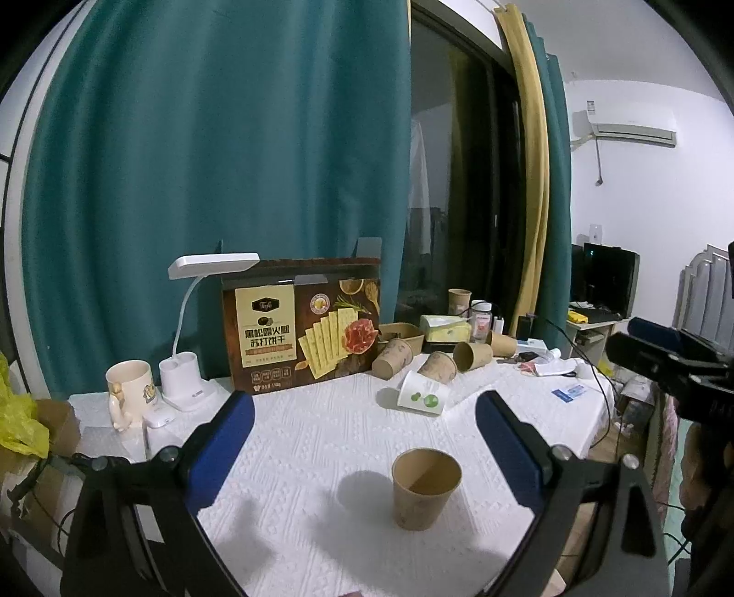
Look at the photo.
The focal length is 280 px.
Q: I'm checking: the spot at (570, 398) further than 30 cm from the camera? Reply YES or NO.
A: YES
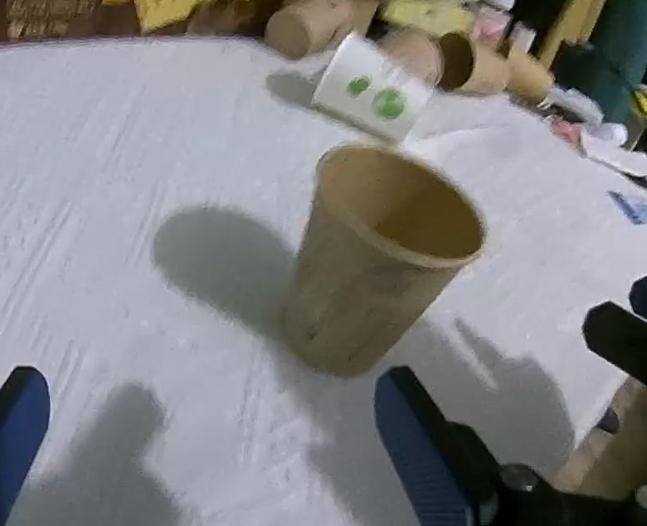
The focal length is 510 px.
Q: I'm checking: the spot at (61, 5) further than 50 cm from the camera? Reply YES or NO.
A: NO
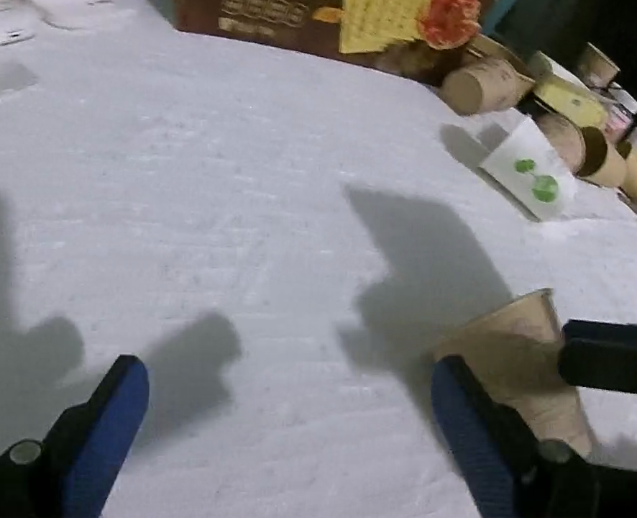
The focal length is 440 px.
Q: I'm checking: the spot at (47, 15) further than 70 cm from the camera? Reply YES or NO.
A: NO
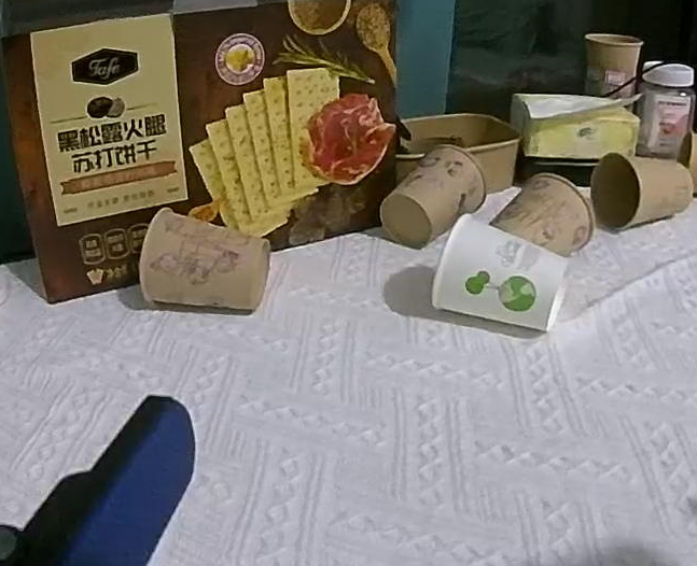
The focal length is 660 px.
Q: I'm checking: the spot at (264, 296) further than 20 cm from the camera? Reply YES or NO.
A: YES
